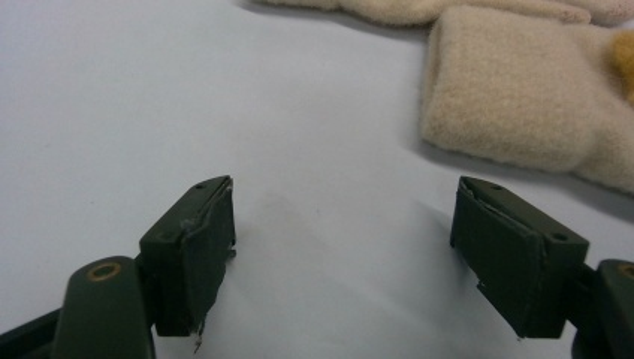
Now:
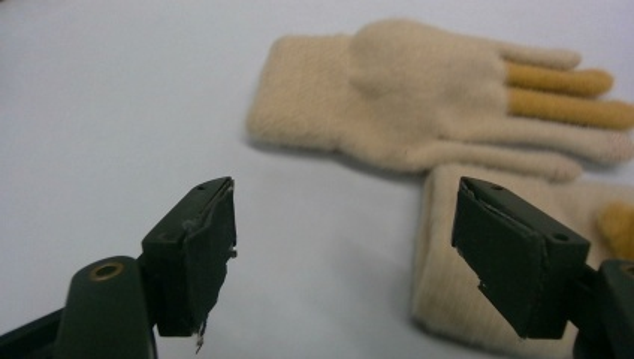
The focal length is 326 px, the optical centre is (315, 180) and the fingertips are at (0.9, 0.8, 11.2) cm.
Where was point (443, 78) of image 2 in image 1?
out of view
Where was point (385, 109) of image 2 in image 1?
out of view
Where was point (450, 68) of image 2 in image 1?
out of view
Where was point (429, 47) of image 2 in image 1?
out of view
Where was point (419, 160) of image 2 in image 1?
[426, 5]
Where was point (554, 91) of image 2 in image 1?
out of view
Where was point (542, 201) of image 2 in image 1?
[554, 37]
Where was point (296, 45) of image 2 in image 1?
out of view
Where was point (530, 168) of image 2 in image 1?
[540, 9]
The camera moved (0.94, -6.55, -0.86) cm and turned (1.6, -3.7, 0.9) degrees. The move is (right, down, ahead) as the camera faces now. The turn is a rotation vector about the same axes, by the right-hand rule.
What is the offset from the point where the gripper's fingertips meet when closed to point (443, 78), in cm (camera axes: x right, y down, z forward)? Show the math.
In image 1: out of view, so can't triangulate
Depth by eye ≈ 16.4 cm
Right of the camera = (x - centre x) · depth / focal length = (443 - 315) · 16.4 / 326 = 6.4 cm
Down from the camera = (y - centre y) · depth / focal length = (78 - 180) · 16.4 / 326 = -5.1 cm
Offset = (right, down, depth) - fingertips = (6.4, -5.1, 16.4) - (0.9, 0.8, 11.2) = (5.5, -5.9, 5.2) cm
Would the fingertips close on that exact spot? no
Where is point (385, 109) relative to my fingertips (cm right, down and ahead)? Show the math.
In image 1: out of view, so can't triangulate
Depth by eye ≈ 16.5 cm
Right of the camera = (x - centre x) · depth / focal length = (385 - 315) · 16.5 / 326 = 3.5 cm
Down from the camera = (y - centre y) · depth / focal length = (109 - 180) · 16.5 / 326 = -3.6 cm
Offset = (right, down, depth) - fingertips = (3.5, -3.6, 16.5) - (0.9, 0.8, 11.2) = (2.6, -4.4, 5.3) cm
Would the fingertips close on that exact spot? no
